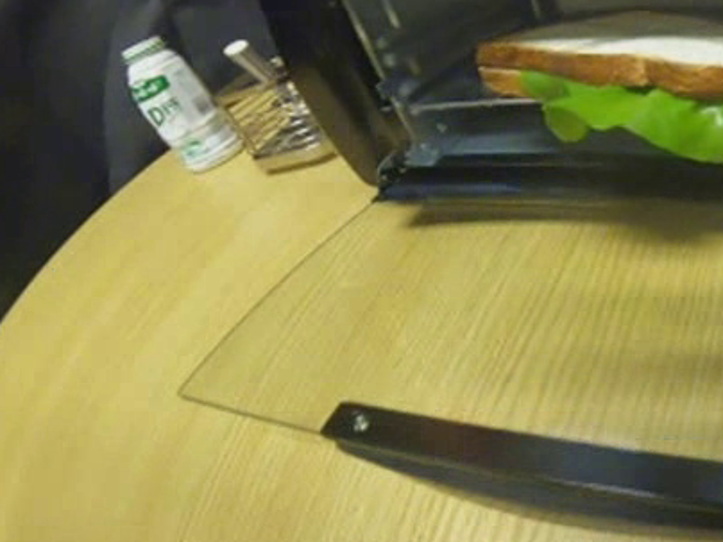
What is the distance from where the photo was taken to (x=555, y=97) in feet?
0.742

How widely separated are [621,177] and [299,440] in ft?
0.640

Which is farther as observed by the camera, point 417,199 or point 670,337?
point 417,199

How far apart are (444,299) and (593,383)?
0.089 metres

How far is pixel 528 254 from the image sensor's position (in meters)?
0.261

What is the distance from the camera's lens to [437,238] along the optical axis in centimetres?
29.9

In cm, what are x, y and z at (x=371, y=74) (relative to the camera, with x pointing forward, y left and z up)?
(27.3, 0.4, 10.8)

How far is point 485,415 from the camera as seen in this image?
218mm

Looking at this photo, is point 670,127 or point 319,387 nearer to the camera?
point 670,127

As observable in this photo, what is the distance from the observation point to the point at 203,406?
316mm

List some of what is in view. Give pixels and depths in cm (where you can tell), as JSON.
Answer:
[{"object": "glass door", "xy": [609, 326]}, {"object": "wooden table", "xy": [72, 478]}, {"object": "sandwich", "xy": [663, 79], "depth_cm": 17.7}]

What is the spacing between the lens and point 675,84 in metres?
0.173

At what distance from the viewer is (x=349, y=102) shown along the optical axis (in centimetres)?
28.0

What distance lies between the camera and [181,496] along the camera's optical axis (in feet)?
0.906

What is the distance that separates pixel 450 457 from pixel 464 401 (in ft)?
0.197

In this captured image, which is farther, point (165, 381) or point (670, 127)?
point (165, 381)

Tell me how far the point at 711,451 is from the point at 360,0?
26.3 centimetres

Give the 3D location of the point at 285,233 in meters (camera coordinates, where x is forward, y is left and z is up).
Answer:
(0.383, 0.051, 0.029)
